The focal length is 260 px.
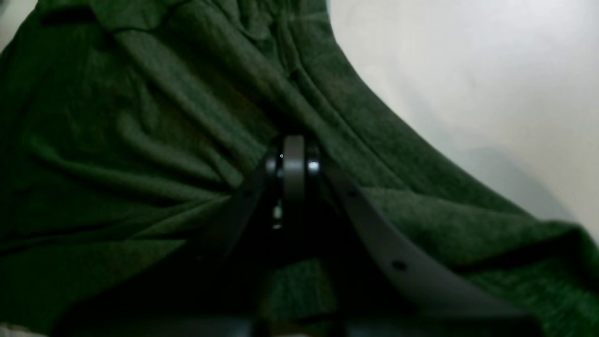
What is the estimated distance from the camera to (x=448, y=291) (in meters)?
0.05

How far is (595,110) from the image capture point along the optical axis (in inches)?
4.12

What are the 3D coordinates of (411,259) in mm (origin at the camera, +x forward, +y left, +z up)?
(57, -25, -20)

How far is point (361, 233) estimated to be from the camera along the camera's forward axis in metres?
0.07

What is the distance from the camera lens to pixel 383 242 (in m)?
0.06

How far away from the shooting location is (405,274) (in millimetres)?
53

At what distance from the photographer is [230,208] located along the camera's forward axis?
3.05 inches

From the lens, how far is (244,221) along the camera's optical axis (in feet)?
0.23

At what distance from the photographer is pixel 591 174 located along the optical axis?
0.10 metres

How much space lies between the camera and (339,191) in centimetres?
8.4
